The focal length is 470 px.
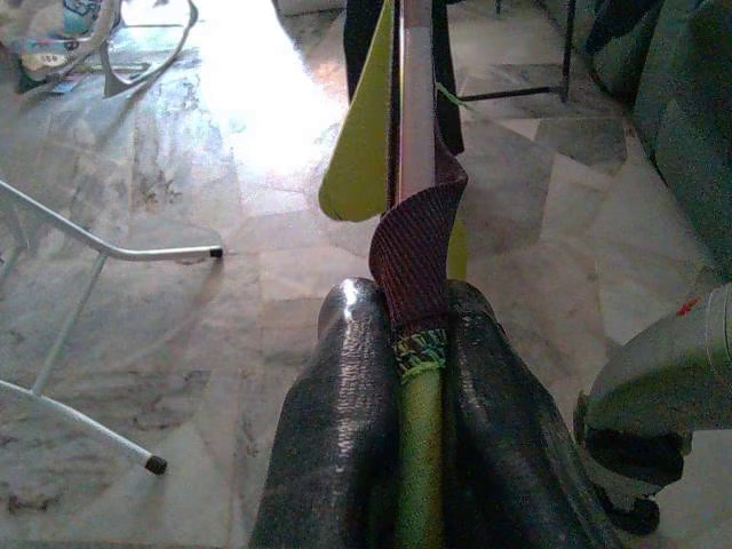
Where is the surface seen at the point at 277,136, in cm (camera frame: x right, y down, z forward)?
(-27.6, -41.3, 139.0)

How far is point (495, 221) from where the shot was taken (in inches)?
44.30

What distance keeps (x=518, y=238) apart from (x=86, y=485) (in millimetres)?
1014

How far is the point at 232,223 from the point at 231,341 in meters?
0.345

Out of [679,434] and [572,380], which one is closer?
[679,434]

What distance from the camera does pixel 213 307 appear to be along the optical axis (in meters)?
1.022

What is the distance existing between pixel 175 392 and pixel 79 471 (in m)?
0.208

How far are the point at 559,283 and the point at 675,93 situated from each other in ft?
1.649

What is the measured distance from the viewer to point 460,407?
6.2cm

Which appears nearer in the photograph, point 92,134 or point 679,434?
point 679,434

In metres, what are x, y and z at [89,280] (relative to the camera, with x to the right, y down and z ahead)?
(-0.558, 0.014, 0.918)

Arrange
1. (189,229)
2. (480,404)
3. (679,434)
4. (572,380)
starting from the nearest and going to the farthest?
(480,404) < (679,434) < (572,380) < (189,229)

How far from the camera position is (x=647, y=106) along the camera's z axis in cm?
117.0

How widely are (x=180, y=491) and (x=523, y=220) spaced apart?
929 millimetres

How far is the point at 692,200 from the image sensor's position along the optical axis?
1019 mm

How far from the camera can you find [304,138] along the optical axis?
4.505ft

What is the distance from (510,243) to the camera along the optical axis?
1.082 metres

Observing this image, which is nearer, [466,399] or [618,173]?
[466,399]

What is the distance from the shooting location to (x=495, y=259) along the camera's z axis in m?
1.056

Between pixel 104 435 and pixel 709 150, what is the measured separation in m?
1.283

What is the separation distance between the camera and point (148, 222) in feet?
3.936

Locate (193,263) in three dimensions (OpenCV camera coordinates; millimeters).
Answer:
(-418, -24, 1100)

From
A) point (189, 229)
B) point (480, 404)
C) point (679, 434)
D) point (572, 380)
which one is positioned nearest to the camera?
point (480, 404)
